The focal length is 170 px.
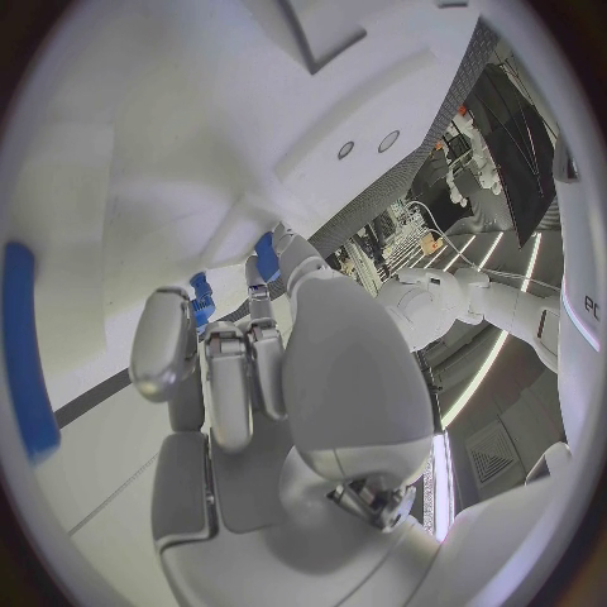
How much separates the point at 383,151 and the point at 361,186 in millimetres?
55

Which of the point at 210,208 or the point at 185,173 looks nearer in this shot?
the point at 185,173

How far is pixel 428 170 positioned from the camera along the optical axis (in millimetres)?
1331

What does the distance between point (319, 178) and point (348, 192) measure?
0.249 feet

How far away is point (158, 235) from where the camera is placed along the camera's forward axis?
6.4 cm

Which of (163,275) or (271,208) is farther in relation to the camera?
(271,208)

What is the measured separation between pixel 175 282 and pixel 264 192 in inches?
3.21

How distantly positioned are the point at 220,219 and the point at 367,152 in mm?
118

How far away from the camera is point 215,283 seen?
162 millimetres

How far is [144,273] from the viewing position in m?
0.073

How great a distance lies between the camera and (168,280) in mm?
97

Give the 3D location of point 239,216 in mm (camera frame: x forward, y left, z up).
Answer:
(99, 37, 44)

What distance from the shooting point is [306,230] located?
199mm

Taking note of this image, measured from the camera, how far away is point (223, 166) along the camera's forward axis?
6.1cm

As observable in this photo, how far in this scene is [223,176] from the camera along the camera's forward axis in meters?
0.066

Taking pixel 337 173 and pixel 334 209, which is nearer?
pixel 337 173

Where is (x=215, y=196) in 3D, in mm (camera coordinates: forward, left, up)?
(73, 41, 43)
